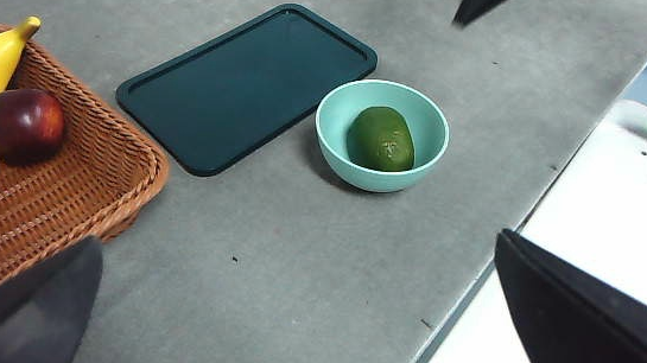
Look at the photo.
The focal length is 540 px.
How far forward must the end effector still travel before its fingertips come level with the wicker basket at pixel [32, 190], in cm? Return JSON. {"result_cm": 31.9}
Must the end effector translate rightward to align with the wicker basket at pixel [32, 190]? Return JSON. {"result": false}
